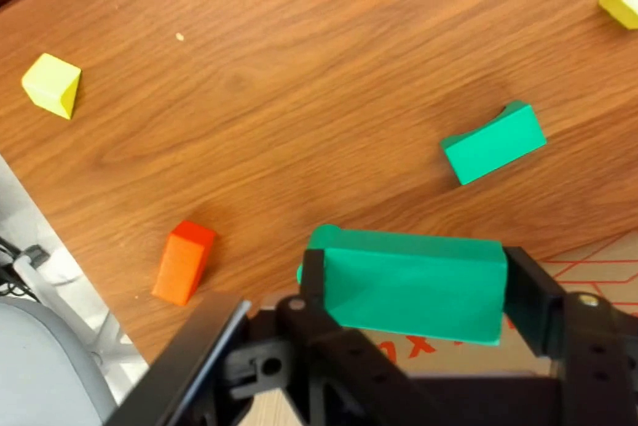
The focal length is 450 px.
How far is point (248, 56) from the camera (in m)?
0.335
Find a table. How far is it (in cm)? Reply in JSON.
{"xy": [255, 130], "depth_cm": 35.5}
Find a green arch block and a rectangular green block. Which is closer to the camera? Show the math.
Green arch block: pixel (496, 144), depth ≈ 31.9 cm
Rectangular green block: pixel (415, 296), depth ≈ 16.4 cm
Comparison: 16.4 < 31.9
Answer: rectangular green block
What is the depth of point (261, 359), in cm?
11.4
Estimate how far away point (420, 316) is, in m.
0.165
